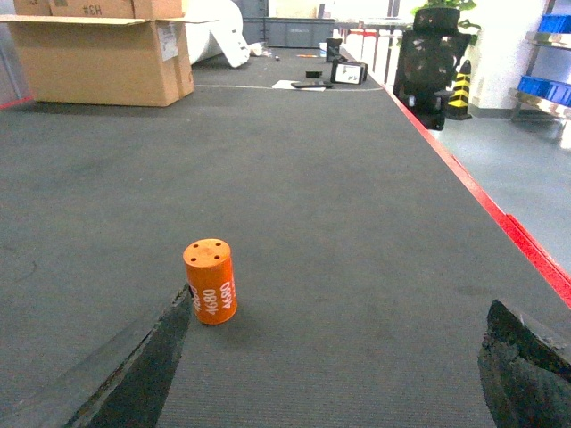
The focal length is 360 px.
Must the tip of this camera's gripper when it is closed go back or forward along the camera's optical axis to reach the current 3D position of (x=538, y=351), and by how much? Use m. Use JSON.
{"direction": "back", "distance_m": 0.024}

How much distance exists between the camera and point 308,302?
1.338ft

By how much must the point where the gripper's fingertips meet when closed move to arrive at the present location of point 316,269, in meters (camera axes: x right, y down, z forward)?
(0.022, 0.038, 0.358)

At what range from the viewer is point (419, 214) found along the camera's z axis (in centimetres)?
59.4

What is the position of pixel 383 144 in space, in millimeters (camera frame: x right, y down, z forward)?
(228, -196, 898)

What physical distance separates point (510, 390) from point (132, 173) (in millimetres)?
739

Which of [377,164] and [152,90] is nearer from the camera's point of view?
[377,164]

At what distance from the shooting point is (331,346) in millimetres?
357

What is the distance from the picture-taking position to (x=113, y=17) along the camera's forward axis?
1.05m

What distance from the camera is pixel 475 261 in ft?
1.58

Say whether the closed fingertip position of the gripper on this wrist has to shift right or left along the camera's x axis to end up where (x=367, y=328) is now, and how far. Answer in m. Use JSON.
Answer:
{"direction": "right", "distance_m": 0.070}

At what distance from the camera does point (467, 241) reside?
0.53m

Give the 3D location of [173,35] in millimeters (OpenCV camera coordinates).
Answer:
(-384, -606, 1155)

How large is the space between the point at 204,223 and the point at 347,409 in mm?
344

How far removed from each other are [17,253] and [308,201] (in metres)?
0.43

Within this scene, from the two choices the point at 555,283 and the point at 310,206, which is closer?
the point at 555,283

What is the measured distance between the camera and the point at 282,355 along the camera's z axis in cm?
34.6

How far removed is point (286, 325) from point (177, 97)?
3.522 ft

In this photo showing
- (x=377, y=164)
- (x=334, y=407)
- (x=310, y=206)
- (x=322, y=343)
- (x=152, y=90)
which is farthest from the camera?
(x=152, y=90)

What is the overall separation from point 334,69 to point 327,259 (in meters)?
1.28

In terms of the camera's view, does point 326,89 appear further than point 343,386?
Yes

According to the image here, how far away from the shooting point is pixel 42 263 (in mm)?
459

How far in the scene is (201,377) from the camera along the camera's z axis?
0.33 m

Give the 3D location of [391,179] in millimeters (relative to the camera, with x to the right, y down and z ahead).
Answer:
(197, -84, 715)

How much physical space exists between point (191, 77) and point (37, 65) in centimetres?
47.5

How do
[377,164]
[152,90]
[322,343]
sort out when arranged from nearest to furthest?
[322,343] → [377,164] → [152,90]

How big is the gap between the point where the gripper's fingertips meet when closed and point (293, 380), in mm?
254
